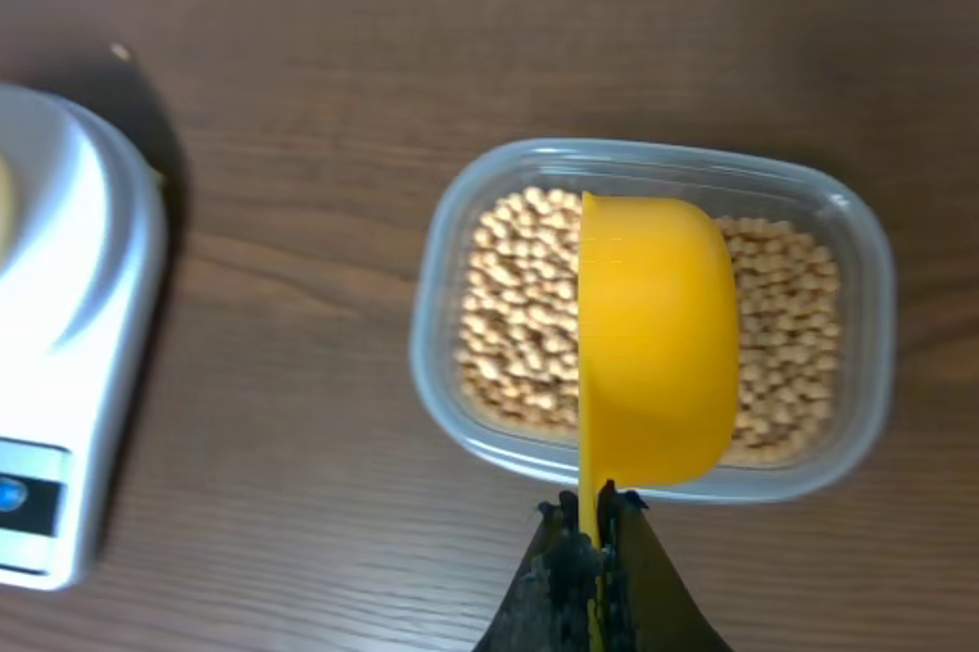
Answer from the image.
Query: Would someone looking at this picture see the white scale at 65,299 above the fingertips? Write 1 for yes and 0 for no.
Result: 1.
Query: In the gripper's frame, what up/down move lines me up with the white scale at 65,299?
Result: Move the gripper 0.025 m down.
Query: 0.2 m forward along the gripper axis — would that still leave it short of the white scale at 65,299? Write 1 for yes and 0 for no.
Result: 0
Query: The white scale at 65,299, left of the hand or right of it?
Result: Looks like left.
